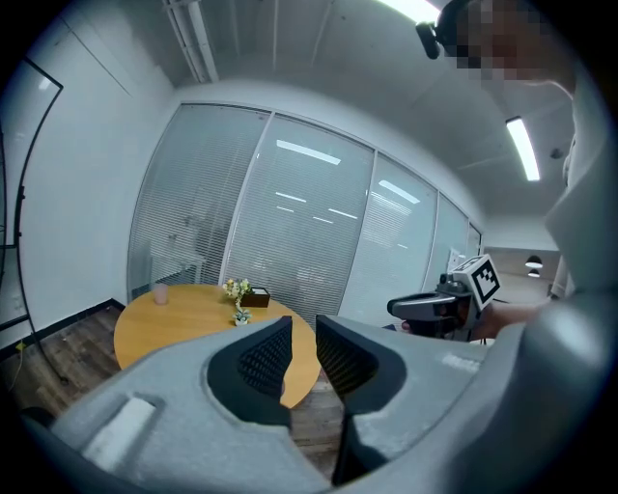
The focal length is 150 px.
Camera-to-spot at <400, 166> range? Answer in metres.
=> In camera coordinates, the spot at <400, 166> has a depth of 1.48 metres.
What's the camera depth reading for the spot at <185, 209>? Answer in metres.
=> The depth at the spot at <185, 209> is 1.06 metres.
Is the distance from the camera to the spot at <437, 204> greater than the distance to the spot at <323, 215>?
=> Yes
